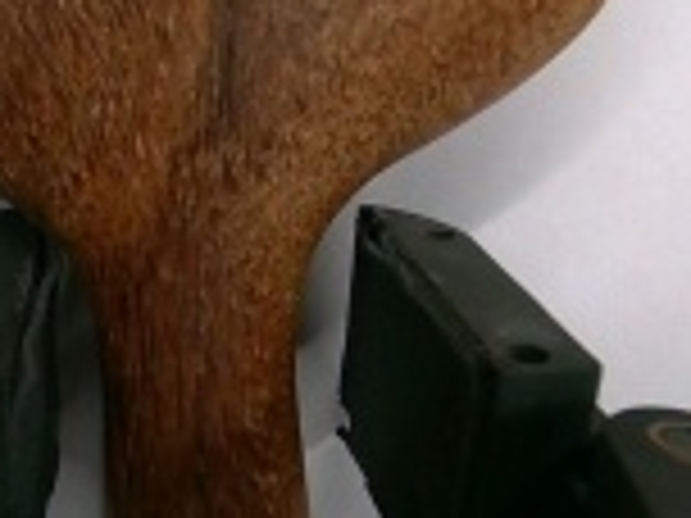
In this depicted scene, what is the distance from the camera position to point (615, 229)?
0.122m

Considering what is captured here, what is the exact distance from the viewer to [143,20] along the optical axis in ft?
0.218

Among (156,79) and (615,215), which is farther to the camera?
(615,215)

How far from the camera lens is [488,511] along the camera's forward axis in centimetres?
7.4

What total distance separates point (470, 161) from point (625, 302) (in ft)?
0.080

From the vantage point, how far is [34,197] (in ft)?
0.232

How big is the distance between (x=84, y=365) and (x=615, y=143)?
0.218ft

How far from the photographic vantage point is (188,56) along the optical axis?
68 mm

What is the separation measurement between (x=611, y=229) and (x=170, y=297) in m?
0.065

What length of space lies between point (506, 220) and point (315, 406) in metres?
0.032

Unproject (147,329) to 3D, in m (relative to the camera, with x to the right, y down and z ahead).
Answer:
(-0.015, 0.005, 0.074)

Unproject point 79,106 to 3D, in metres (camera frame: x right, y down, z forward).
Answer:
(-0.018, -0.011, 0.067)

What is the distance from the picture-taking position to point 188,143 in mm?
70

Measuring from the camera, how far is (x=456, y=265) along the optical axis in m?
0.087

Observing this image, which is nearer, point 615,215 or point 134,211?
point 134,211

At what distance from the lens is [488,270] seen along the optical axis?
0.087 metres

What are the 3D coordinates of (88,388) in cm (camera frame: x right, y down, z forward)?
(-2.6, 1.3, 9.6)

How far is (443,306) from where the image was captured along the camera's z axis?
0.263 ft
